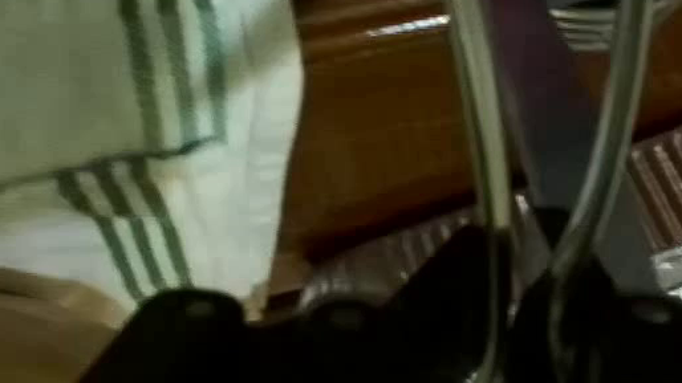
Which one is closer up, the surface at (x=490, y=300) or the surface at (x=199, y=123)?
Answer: the surface at (x=490, y=300)
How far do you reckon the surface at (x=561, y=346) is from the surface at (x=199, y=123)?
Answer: about 193 mm
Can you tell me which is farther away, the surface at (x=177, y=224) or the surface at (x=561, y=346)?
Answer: the surface at (x=177, y=224)
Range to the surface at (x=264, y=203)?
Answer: about 393 mm
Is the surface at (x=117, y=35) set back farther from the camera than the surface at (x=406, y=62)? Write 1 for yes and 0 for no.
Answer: 0
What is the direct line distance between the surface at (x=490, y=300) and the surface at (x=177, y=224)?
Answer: about 238 mm
